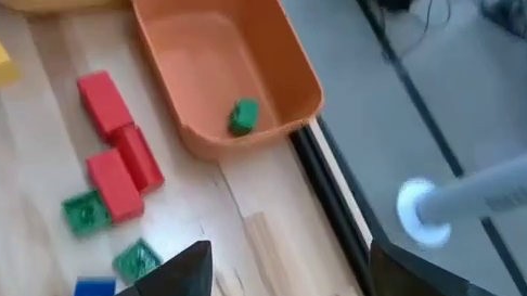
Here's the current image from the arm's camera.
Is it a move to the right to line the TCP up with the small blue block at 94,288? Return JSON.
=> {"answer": false}
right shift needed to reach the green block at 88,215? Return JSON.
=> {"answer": false}
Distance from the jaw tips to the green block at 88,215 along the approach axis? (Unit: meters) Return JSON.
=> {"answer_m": 0.186}
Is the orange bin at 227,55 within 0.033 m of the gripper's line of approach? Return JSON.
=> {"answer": false}
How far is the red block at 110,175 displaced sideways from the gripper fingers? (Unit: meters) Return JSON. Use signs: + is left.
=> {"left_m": 0.142}
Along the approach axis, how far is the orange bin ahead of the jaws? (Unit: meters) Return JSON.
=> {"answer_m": 0.355}
